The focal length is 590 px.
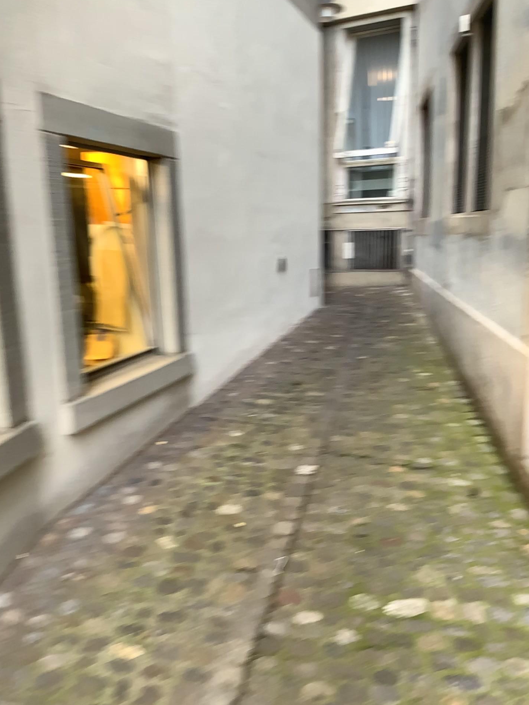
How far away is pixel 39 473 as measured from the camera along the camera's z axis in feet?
8.40

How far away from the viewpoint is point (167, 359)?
12.0 feet

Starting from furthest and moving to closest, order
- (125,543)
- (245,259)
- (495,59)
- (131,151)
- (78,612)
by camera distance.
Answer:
1. (245,259)
2. (131,151)
3. (495,59)
4. (125,543)
5. (78,612)

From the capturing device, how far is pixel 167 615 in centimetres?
204

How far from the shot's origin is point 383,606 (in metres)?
2.05

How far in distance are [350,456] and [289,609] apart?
1196 mm

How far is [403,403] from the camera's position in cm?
384

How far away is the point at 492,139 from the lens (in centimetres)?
299

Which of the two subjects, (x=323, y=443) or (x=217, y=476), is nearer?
(x=217, y=476)

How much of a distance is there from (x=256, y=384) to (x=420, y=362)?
135 cm

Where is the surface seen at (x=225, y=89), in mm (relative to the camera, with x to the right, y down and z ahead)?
(-281, -1897, 4260)

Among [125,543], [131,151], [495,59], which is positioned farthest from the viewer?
[131,151]

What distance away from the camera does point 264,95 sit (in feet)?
16.0

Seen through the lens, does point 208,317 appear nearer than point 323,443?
No

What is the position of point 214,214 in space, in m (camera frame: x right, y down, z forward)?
(-0.36, -0.99, 4.26)

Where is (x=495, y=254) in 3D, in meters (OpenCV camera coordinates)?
(1.20, -0.51, 3.07)

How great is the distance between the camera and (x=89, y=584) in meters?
2.19

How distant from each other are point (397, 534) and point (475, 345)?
4.18ft

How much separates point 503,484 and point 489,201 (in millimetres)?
1425

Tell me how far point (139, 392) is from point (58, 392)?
706mm

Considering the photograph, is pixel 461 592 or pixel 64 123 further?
pixel 64 123

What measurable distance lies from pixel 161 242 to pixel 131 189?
14.1 inches

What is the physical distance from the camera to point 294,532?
8.20ft
